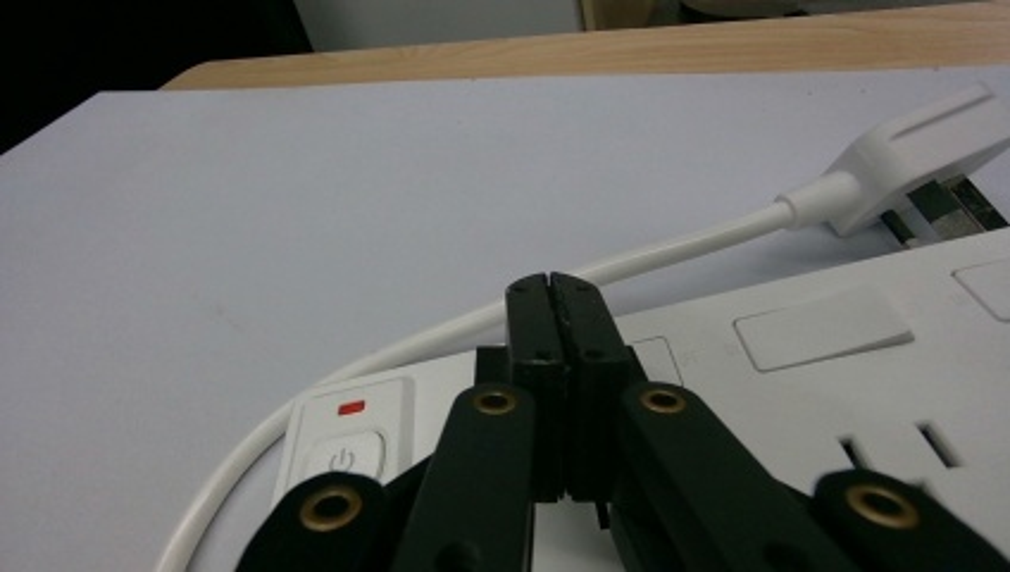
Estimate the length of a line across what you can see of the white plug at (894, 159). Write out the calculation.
Real size ≈ 1.7 cm
Edges: (876, 126), (911, 189)
Size in pixels = √((911 - 876)² + (189 - 126)²) = 72 px
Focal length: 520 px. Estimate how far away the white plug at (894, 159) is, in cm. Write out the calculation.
Depth = focal length × real size / size in pixels = 520 × 1.7 / 72 = 12.3 cm
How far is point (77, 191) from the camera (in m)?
0.33
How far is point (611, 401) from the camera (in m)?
0.07
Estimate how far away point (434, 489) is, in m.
0.06
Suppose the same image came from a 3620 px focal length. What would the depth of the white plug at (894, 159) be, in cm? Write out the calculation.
Depth = focal length × real size / size in pixels = 3620 × 1.7 / 72 = 85.5 cm
